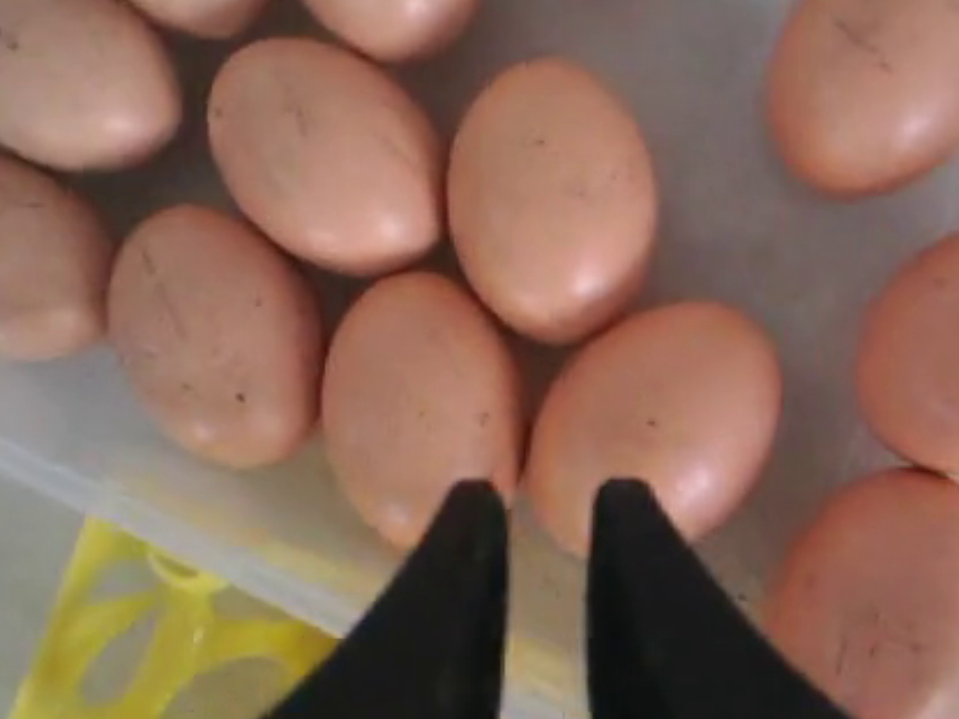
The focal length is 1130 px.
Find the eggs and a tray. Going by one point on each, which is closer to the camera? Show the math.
Eggs: pixel (552, 199), depth ≈ 20.9 cm
Tray: pixel (137, 561), depth ≈ 24.0 cm
Depths: 20.9 < 24.0
Closer to the camera: eggs
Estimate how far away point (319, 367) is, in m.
0.232
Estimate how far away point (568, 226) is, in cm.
20.9
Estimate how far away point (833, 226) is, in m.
0.252
